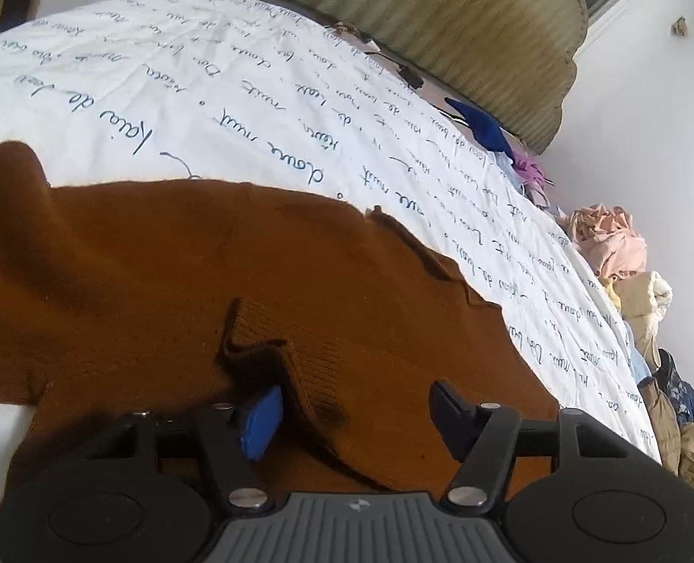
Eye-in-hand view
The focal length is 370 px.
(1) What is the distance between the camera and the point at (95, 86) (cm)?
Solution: Close to 17.6 centimeters.
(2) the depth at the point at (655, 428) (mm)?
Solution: Around 490 millimeters.
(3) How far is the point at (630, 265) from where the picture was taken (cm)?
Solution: 97.6 centimeters.
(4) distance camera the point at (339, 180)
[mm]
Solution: It's 302 millimeters away.
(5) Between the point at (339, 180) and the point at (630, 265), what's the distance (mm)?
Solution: Roughly 1155 millimeters.
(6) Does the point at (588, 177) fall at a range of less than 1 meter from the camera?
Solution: no
